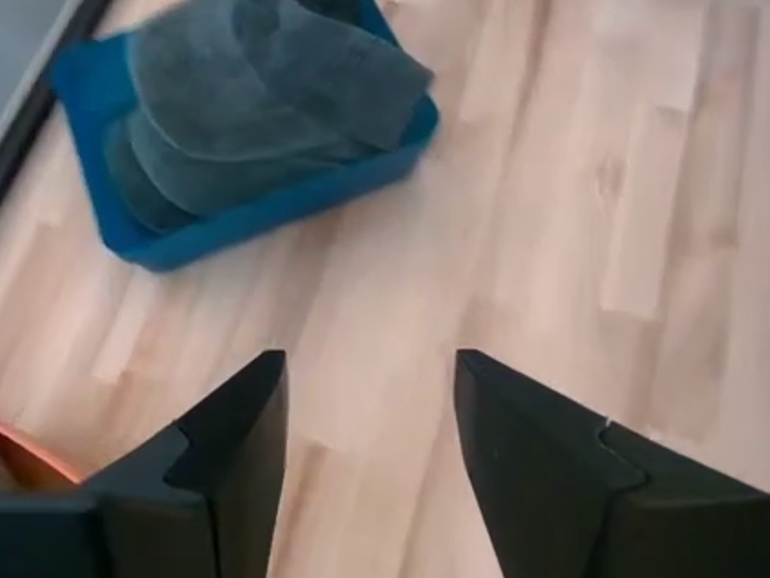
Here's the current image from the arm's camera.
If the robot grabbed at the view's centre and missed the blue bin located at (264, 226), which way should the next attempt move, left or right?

Left

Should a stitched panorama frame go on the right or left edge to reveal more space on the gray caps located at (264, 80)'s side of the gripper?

Left

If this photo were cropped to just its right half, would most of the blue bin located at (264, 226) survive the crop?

No

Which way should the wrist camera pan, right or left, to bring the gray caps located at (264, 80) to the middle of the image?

Left

